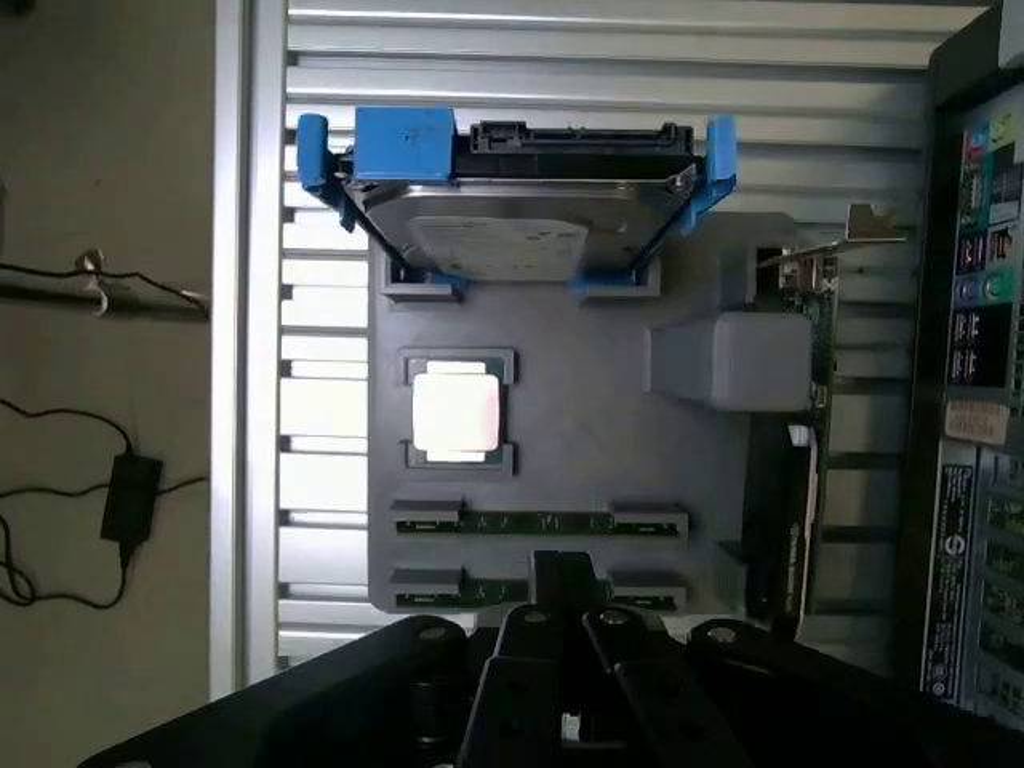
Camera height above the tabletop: 33 cm
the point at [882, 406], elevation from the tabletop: 0 cm
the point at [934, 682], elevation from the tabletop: 2 cm
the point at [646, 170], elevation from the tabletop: 16 cm
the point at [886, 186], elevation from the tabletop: 0 cm
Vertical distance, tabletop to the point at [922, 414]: 2 cm
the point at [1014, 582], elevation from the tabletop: 5 cm
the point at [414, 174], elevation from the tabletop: 16 cm
